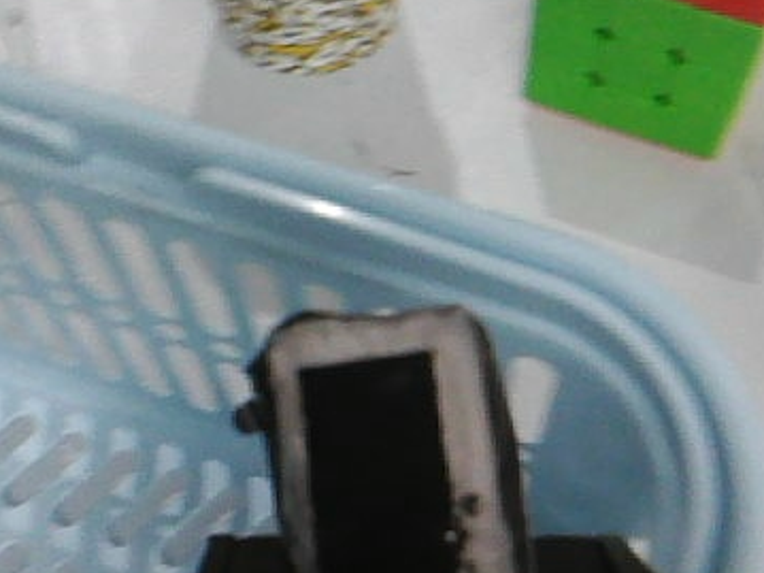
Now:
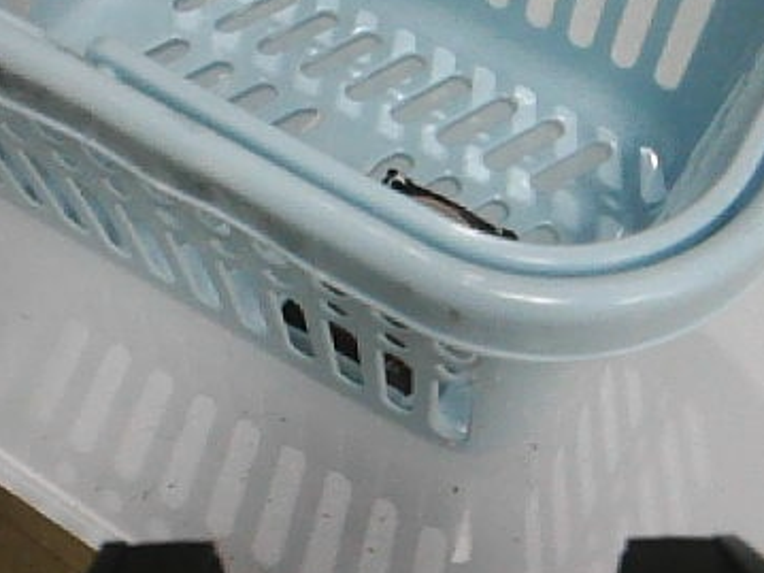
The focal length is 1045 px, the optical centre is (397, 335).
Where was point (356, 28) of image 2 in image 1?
[159, 469]
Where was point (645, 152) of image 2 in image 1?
hidden
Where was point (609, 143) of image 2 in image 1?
hidden
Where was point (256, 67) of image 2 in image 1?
[54, 545]
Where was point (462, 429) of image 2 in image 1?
out of view
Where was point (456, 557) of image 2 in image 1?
out of view
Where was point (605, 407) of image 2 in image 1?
out of view
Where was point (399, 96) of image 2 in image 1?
hidden
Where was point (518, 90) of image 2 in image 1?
hidden
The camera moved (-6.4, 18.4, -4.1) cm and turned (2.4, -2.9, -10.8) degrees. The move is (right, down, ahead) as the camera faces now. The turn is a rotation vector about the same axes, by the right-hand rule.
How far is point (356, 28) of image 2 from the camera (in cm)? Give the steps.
Same point in image 1: (159, 469)
Lens distortion: small
Corrected for the turn = (159, 469) rotated by (-2.4, 2.9, 10.8) degrees = (188, 470)
Parallax in y = 470 - 28 = 442 px
Pixels from centre = 470 - 335 = 135 px
Depth = (focal length * move down - pixels from centre * move ahead) / parallax = (1045 * 18.4 - 135 * (-4.1)) / 442 = (19228 - (-553.5)) / 442 = 19781.5 / 442 = 44.8 cm
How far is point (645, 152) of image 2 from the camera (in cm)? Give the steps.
Same point in image 1: hidden, so can't triangulate
Depth by eye: about 42.6 cm
